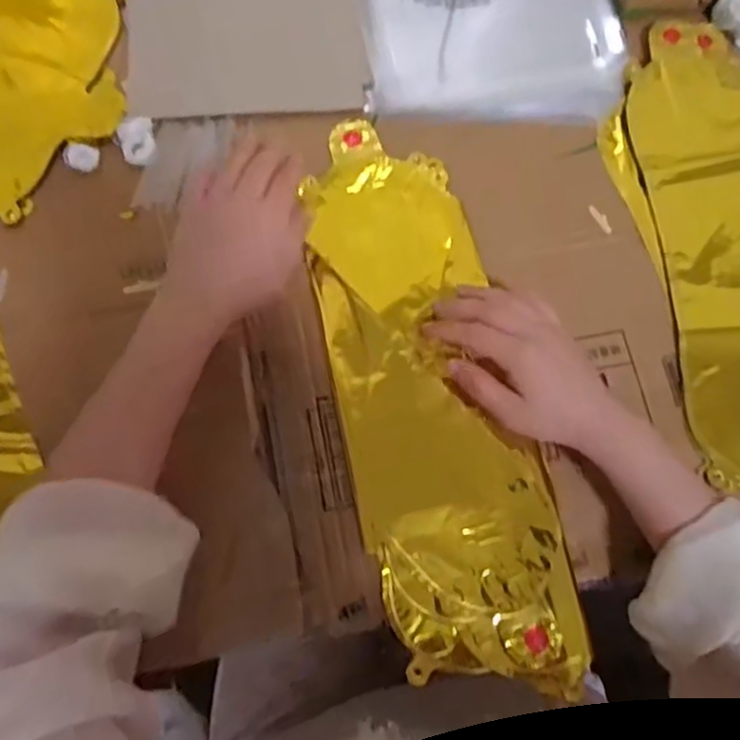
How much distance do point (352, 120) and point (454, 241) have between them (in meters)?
0.137

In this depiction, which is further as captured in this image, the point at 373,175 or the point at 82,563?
the point at 373,175

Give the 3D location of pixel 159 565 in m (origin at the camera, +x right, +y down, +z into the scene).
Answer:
(-0.115, 0.108, 0.384)

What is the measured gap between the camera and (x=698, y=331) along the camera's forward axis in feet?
1.744

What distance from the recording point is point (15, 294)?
528mm

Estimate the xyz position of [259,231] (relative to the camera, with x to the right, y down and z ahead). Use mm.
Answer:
(-71, -89, 449)

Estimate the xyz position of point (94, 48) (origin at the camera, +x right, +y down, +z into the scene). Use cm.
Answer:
(-23.5, -27.3, 59.5)

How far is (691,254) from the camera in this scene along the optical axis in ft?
1.802

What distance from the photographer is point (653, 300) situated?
543 millimetres

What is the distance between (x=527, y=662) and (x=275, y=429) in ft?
0.766

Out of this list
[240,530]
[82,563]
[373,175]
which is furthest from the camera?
[373,175]

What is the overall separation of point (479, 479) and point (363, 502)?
0.084 metres

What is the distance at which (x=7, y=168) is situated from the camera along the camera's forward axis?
54.9 cm

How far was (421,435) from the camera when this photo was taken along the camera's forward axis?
50.3 centimetres

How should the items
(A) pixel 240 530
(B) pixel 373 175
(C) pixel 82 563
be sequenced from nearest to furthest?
1. (C) pixel 82 563
2. (A) pixel 240 530
3. (B) pixel 373 175

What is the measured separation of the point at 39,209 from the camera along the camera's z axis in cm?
54.9

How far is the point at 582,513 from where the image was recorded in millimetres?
494

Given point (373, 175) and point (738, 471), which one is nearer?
point (738, 471)

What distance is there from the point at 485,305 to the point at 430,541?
0.168 m

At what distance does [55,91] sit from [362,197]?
10.69 inches

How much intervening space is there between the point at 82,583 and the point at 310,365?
0.720 feet

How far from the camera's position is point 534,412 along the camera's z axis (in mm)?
449
